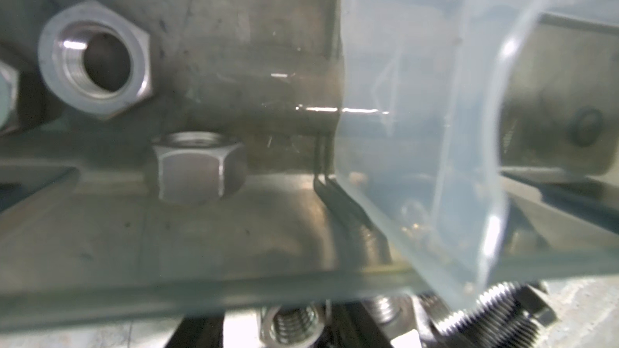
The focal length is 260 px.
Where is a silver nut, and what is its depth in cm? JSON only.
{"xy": [292, 327], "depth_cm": 9.6}
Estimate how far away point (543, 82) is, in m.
0.104
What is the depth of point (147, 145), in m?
0.080
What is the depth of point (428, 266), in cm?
4.6
